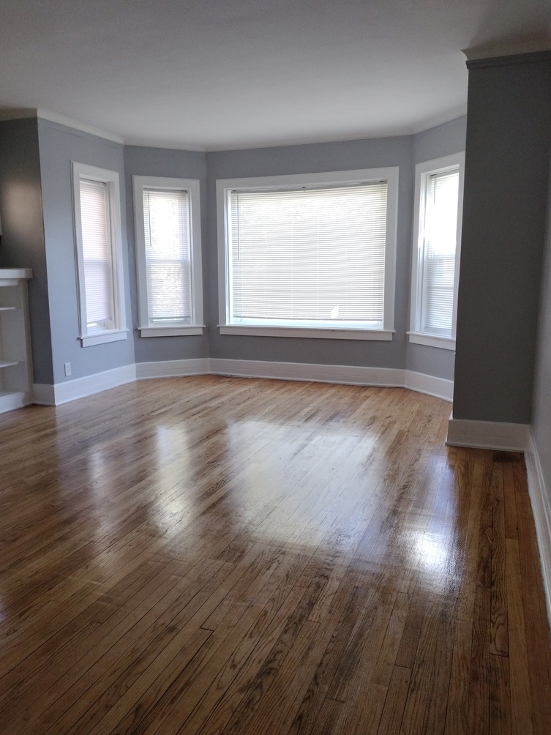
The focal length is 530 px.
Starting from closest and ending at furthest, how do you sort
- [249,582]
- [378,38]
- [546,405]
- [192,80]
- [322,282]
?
[249,582], [546,405], [378,38], [192,80], [322,282]

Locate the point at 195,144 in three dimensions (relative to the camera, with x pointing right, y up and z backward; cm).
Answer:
(-94, 261, -613)

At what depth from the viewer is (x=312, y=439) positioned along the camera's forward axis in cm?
414

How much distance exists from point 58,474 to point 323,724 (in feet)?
8.21

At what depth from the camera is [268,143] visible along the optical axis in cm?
602

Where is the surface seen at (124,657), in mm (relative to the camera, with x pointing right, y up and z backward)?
(-506, -966, -1780)

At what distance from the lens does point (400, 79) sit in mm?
4063

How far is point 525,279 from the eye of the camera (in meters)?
3.58

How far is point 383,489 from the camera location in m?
3.17

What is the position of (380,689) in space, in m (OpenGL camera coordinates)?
(0.32, -0.99, -1.65)

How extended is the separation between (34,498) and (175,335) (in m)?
3.63

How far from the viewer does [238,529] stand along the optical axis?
8.76ft

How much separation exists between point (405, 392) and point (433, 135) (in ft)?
8.66

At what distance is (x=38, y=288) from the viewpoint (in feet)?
16.5

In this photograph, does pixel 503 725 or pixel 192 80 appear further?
pixel 192 80

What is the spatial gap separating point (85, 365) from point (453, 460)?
3.83 metres

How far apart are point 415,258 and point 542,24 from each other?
2.64m

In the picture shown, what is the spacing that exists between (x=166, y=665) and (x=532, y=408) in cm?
292

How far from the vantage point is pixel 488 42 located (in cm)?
339

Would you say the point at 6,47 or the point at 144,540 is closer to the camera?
the point at 144,540

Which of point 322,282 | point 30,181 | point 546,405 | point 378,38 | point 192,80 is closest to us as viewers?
point 546,405

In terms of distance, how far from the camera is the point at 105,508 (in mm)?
2931

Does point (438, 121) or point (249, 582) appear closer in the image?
point (249, 582)
